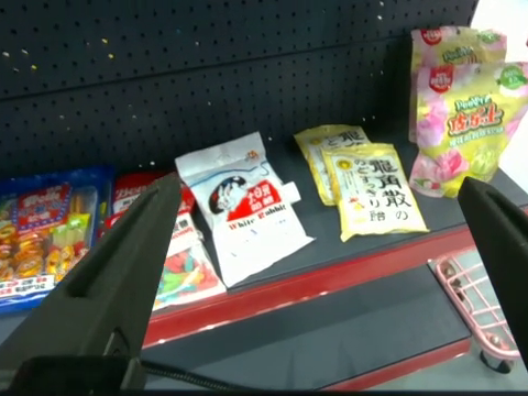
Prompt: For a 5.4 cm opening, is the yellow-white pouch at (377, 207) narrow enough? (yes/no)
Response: No.

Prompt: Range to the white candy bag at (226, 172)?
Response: Roughly 55.5 cm.

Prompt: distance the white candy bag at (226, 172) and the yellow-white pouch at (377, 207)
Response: Roughly 23.8 cm.

